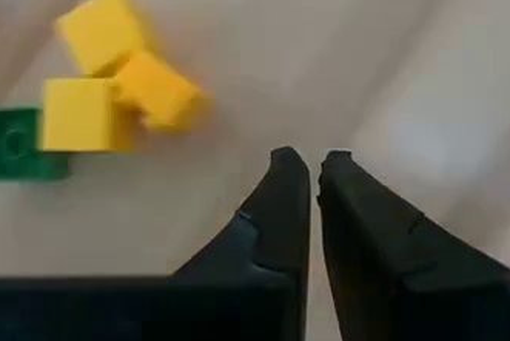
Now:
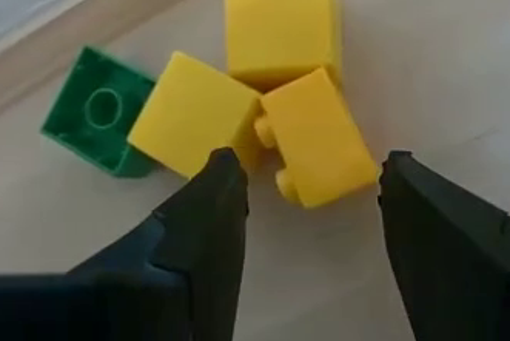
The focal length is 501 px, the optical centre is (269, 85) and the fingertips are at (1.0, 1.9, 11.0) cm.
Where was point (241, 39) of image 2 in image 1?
[84, 52]
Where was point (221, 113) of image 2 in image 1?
[94, 101]
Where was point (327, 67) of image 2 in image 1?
[143, 45]
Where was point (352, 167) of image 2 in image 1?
[182, 92]
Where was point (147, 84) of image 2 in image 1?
[35, 112]
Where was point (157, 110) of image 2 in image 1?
[54, 120]
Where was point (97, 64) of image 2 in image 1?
out of view
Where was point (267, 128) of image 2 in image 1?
[127, 97]
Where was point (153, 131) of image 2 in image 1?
[58, 135]
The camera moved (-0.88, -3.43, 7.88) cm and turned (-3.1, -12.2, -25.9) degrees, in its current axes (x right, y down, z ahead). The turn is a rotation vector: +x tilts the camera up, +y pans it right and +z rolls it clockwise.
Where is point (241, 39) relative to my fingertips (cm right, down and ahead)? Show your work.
Match in image 1: (84, 52)
Lens distortion: small
With the camera's turn undone = (84, 52) rotated by (3.1, 12.2, 25.9) degrees = (231, -24)
Shift in y = -24 - 39 = -63 px
Pixels from centre = -24 - 85 = -109 px
Depth = (focal length * move down - pixels from centre * move ahead) / shift = (501 * (-3.43) - (-109) * 7.88) / (-63) = (-1718.43 - (-858.92)) / (-63) = -859.51 / (-63) = 13.6 cm
Right of the camera = (x - centre x) * depth / focal length = (241 - 269) * 13.6 / 501 = -0.8 cm
Down from the camera = (y - centre y) * depth / focal length = (39 - 85) * 13.6 / 501 = -1.2 cm
From the fingertips = (right, down, depth) - fingertips = (-0.8, -1.2, 13.6) - (1.0, 1.9, 11.0) = (-1.8, -3.1, 2.6) cm
Would the fingertips close on that exact spot? no
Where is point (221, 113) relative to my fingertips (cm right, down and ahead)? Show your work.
Match in image 1: (94, 101)
Lens distortion: small
With the camera's turn undone = (94, 101) rotated by (3.1, 12.2, 25.9) degrees = (219, 23)
Shift in y = 23 - 113 = -90 px
Pixels from centre = 23 - 85 = -62 px
Depth = (focal length * move down - pixels from centre * move ahead) / shift = (501 * (-3.43) - (-62) * 7.88) / (-90) = (-1718.43 - (-488.56)) / (-90) = -1229.87 / (-90) = 13.7 cm
Right of the camera = (x - centre x) * depth / focal length = (221 - 269) * 13.7 / 501 = -1.3 cm
Down from the camera = (y - centre y) * depth / focal length = (113 - 85) * 13.7 / 501 = 0.8 cm
From the fingertips = (right, down, depth) - fingertips = (-1.3, 0.8, 13.7) - (1.0, 1.9, 11.0) = (-2.3, -1.1, 2.7) cm
Would the fingertips close on that exact spot? no
